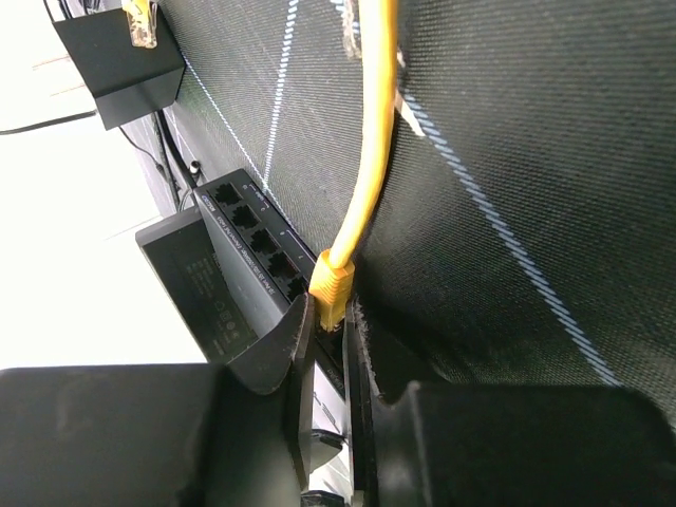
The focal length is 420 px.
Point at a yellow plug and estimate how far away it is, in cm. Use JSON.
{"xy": [330, 282], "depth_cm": 13.0}
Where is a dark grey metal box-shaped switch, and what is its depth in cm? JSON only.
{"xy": [132, 81], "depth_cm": 17.9}
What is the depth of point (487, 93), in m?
0.064
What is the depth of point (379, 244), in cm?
11.8
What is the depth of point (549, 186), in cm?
6.3
